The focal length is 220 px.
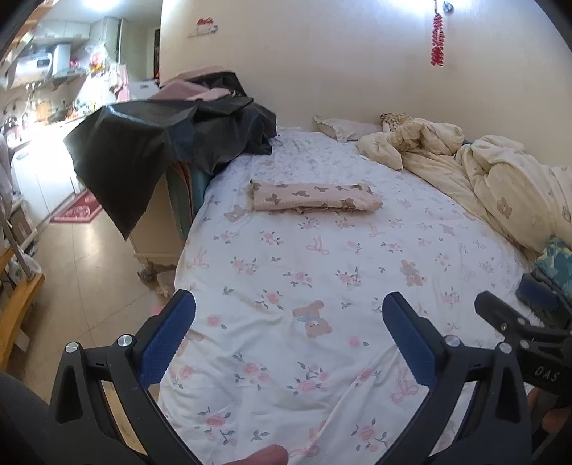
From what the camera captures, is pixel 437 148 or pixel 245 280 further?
pixel 437 148

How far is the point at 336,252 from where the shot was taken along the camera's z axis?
45.6cm

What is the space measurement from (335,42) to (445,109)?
3.241 feet

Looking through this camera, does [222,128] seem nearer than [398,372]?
No

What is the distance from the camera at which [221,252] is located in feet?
1.377

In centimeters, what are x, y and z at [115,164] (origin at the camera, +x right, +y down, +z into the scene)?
(-44.6, -17.5, 43.9)

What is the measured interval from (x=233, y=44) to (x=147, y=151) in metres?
1.340

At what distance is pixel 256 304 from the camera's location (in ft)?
1.074

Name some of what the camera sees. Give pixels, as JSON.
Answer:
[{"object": "cream duvet", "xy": [504, 178]}]

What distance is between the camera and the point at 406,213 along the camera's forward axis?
1.954 feet

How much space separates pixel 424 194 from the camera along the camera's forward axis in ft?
2.404

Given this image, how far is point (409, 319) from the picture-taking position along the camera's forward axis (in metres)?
0.079

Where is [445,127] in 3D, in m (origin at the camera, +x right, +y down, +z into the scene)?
(0.824, -0.539, 0.839)

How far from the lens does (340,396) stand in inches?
8.49

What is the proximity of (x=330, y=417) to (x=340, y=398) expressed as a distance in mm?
29

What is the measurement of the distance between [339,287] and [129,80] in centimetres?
339.6

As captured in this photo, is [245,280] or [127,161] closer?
[245,280]

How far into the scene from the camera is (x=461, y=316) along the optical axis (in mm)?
306
